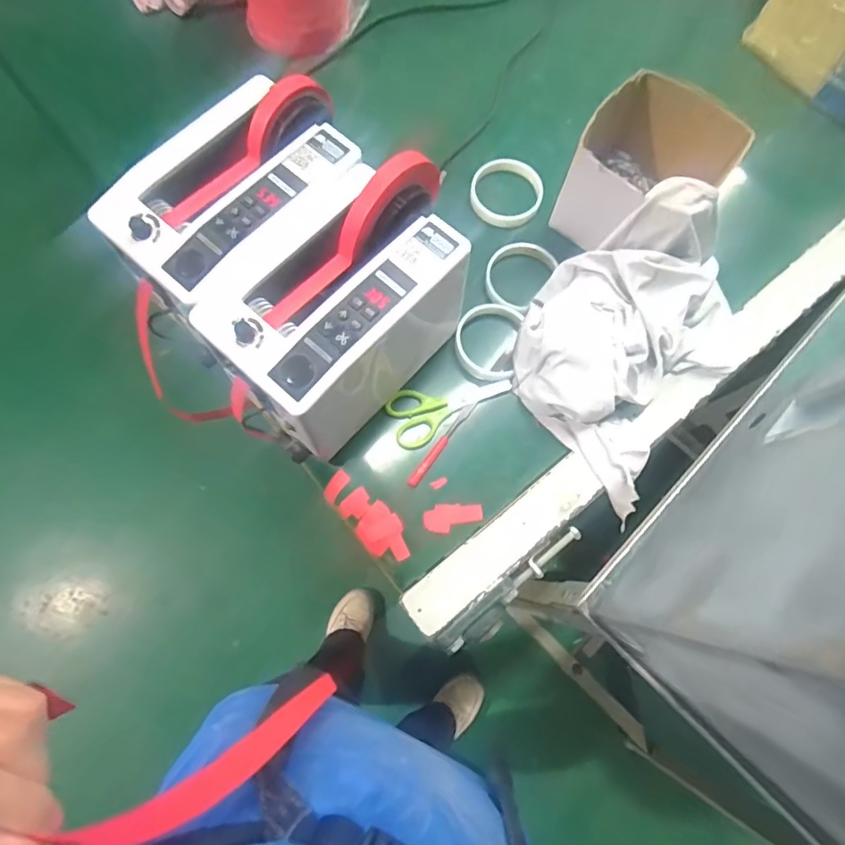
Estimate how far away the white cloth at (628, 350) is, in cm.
52.3
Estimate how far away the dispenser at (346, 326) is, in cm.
50.0
